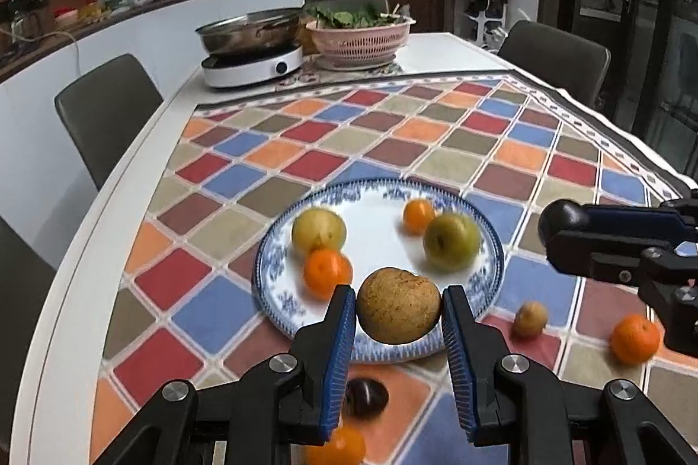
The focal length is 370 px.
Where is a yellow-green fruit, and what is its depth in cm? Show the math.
Location: (318, 229)
Opposite edges: (291, 235), (344, 224)
Size in pixels = √((344 - 291)² + (235 - 224)²) = 54 px
Physical size ≈ 4.6 cm
Depth = focal length · physical size / size in pixels = 370 · 4.6 / 54 = 31.5 cm
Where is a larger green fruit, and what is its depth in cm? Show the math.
Location: (451, 241)
Opposite edges: (452, 211), (452, 273)
Size in pixels = 273 - 211 = 62 px
Physical size ≈ 5.1 cm
Depth = focal length · physical size / size in pixels = 370 · 5.1 / 62 = 30.4 cm
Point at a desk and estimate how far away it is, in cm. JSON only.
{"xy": [106, 215], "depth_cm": 37.3}
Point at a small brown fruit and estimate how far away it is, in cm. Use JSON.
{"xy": [531, 318], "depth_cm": 24.5}
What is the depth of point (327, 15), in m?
0.81
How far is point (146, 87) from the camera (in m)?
0.78
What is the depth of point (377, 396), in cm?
20.3
